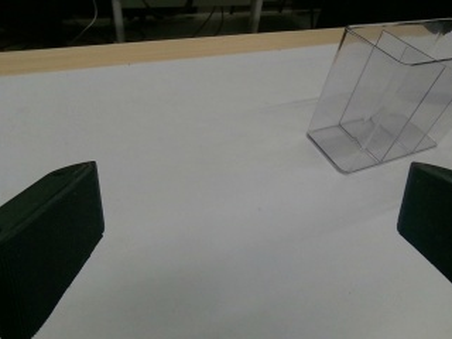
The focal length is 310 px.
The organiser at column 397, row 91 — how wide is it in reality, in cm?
Maybe 16.0 centimeters.
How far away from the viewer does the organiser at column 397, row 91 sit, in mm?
Roughly 205 millimeters.
